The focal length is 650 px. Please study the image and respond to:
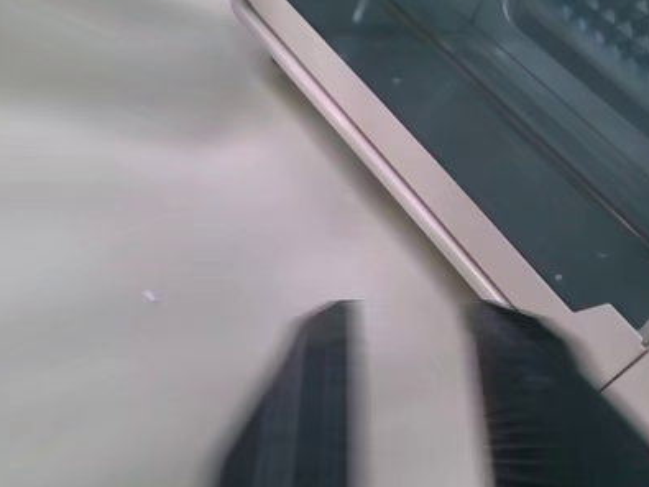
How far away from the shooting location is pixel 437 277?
294mm

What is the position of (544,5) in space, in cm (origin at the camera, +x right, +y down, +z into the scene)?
(11.8, -12.7, 35.7)

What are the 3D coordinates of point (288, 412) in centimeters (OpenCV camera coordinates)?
(-0.4, 1.8, 6.8)

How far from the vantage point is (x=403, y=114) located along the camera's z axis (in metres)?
0.312

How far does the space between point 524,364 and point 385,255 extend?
21.5cm

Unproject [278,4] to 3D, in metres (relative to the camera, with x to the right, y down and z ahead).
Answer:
(-0.023, -0.118, 0.330)

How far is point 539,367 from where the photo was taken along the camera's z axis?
76 mm

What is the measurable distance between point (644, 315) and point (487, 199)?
84 millimetres

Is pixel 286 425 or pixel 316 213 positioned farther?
pixel 316 213

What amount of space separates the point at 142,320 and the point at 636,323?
0.531ft

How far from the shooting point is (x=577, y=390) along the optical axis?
7.3 centimetres

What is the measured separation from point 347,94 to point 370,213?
57mm

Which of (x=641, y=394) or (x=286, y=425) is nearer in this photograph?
(x=286, y=425)

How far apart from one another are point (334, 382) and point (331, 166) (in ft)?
0.845

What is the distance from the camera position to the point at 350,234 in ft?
0.964

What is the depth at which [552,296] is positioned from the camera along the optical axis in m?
0.251

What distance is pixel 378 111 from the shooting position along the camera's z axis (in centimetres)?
30.6

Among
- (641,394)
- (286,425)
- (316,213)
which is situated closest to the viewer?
(286,425)

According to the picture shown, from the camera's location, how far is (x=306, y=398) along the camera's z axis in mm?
70

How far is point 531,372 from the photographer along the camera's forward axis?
0.246ft

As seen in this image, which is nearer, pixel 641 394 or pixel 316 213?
pixel 641 394

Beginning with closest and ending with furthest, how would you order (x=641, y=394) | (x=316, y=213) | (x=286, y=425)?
(x=286, y=425)
(x=641, y=394)
(x=316, y=213)

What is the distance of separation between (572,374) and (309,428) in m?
0.032
